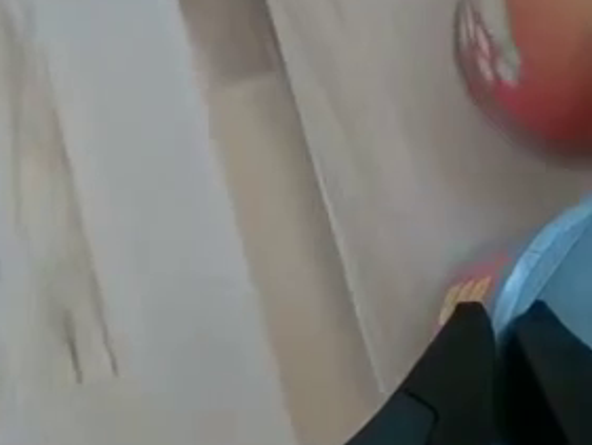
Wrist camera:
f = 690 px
**Question:** closer one? the surface at 171,264 / the surface at 430,233
**Answer:** surface at 430,233

**Question:** How far does the surface at 363,1 lie from the point of view of this shot, in centimetres? A rough figure will do. Number only.
**Answer:** 18

**Question:** quick q: the surface at 298,439 under 30 centimetres from the cam?
**Answer:** Yes.

**Question:** How far back from the lens is the surface at 17,372, in centimetres? A rough figure will do. Number only.
**Answer:** 22

**Question:** What distance is the surface at 165,64 from the camera at, in centimetres? A rough figure will do. Number only.
**Answer:** 23

**Question:** Give me the depth of the surface at 167,334. Report lengths in centimetres. A rough figure will do. Number only.
**Answer:** 22

**Question:** What is the true 3D distance from the surface at 363,1 to the surface at 165,64, in centimetres? A rough figure will do. Number only.
**Answer:** 8

